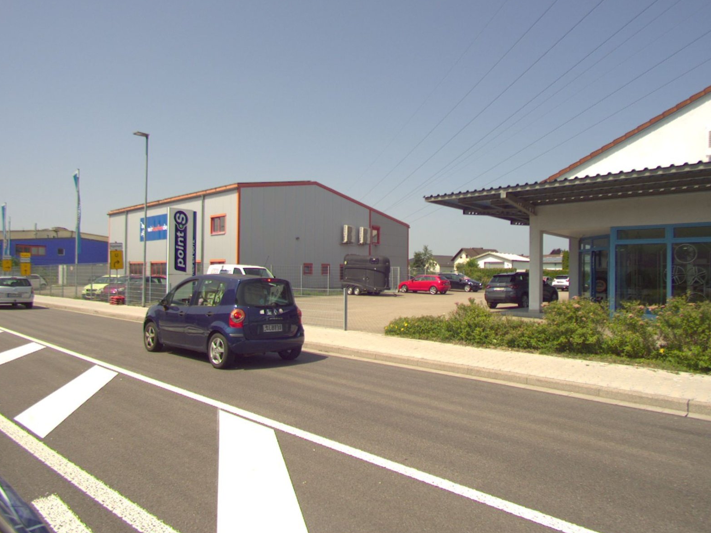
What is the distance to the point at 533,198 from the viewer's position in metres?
13.7

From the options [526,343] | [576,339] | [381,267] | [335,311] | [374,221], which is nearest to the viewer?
[335,311]

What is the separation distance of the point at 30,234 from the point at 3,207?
4516 centimetres

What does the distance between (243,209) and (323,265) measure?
27.8 feet

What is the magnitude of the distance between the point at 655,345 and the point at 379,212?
34857mm

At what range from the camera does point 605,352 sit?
825 centimetres

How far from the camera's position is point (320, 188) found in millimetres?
36217

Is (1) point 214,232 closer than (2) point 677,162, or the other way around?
(2) point 677,162

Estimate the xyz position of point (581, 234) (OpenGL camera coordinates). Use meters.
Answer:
(7.94, 1.10, -15.84)

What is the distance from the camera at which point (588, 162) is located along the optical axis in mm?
13538

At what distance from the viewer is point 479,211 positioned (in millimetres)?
16019

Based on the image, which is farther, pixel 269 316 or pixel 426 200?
pixel 426 200

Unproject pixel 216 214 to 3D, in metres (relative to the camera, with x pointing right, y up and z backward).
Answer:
(-9.91, 3.63, -32.18)

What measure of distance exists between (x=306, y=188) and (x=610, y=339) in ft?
95.1

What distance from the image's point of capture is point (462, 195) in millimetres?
13577

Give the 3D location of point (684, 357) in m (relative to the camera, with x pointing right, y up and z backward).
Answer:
(5.40, -1.46, -7.42)

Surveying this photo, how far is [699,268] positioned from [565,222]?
3591 mm

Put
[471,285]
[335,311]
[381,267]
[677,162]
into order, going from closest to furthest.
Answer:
[335,311]
[677,162]
[381,267]
[471,285]

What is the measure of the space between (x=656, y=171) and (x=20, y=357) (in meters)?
13.9

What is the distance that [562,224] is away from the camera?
14.0 meters

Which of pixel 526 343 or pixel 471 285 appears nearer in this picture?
pixel 526 343

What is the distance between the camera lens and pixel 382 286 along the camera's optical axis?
31.0 metres

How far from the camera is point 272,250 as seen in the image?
3253 cm
